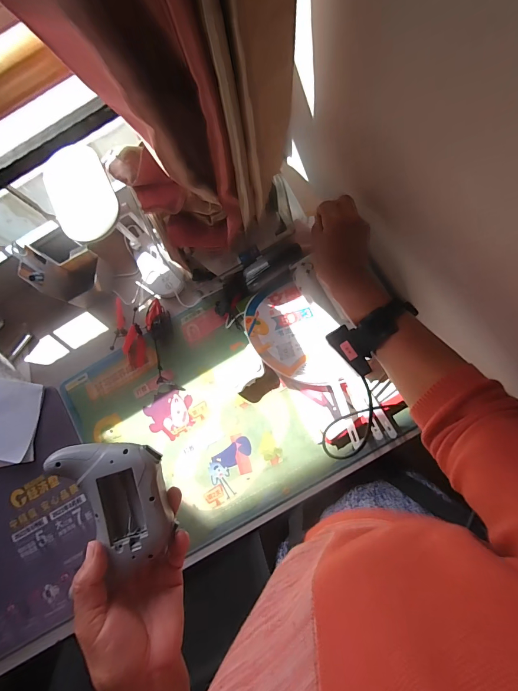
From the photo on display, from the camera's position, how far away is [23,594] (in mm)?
599

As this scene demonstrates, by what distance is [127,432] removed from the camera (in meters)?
0.63

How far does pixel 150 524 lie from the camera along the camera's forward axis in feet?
0.96

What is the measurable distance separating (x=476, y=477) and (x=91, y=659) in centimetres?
34.0

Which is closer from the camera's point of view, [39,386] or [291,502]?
[291,502]

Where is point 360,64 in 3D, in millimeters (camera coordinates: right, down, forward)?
(106, -296, 347)

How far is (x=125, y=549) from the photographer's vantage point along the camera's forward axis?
0.950 feet

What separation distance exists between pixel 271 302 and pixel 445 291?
284 millimetres

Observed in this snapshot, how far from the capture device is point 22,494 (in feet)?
2.07

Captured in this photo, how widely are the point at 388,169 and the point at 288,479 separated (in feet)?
1.66

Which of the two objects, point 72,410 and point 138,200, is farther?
point 72,410

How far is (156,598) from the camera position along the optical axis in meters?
0.31

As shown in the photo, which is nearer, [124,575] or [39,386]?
[124,575]

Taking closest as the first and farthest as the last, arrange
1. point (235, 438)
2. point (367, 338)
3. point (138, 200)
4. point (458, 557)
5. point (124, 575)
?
point (458, 557) < point (124, 575) < point (367, 338) < point (138, 200) < point (235, 438)

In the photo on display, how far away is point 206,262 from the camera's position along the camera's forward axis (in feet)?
2.05

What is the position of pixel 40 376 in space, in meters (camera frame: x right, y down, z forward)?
(-0.451, 0.065, 0.676)

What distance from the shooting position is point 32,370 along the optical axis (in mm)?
669

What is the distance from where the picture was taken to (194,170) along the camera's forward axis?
0.45 m

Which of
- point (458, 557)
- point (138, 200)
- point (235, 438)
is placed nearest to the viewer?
point (458, 557)

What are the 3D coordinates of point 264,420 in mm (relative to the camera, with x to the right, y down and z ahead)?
(9, 138, 605)

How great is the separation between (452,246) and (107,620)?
19.17 inches

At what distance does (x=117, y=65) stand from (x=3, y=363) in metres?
0.60

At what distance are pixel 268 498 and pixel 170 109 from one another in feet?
1.95
